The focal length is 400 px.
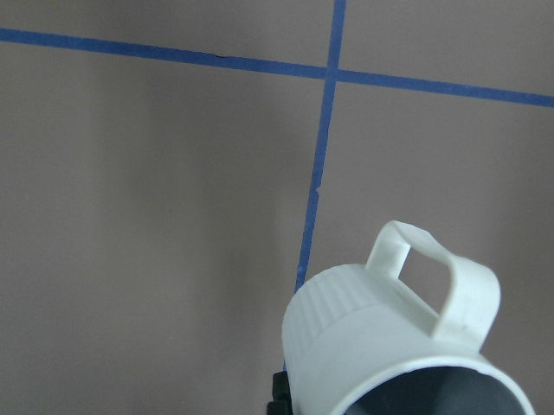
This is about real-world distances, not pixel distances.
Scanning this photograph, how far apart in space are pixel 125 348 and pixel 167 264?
102mm

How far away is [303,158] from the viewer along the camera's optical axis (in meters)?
0.366

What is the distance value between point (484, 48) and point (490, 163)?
104 millimetres

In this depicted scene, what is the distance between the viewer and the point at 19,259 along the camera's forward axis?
0.370 metres

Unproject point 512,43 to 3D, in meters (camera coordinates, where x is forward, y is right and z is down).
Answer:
(0.352, 0.207, -0.146)

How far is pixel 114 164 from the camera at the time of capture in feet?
1.160

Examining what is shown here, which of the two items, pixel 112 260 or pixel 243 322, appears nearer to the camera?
pixel 112 260

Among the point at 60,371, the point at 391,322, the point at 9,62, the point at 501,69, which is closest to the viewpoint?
the point at 391,322

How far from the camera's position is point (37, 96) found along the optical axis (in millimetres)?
334

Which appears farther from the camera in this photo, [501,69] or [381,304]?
[501,69]

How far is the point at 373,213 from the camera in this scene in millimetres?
385

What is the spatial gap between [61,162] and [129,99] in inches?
3.24

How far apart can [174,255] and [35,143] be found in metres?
0.153

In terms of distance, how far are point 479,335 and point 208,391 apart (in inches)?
13.60

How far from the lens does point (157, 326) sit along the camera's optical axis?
399 mm

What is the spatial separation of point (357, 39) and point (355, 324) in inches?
10.63

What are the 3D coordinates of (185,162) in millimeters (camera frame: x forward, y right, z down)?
(358, -82, -42)

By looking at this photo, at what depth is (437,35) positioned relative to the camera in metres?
0.345

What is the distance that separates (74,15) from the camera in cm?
32.0

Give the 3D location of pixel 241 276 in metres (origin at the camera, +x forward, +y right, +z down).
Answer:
(0.392, -0.035, 0.065)

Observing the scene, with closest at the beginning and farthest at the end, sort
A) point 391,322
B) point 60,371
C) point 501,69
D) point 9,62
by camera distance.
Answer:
1. point 391,322
2. point 9,62
3. point 501,69
4. point 60,371

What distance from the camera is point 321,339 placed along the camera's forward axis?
15.5 centimetres

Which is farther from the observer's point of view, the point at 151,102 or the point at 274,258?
the point at 274,258
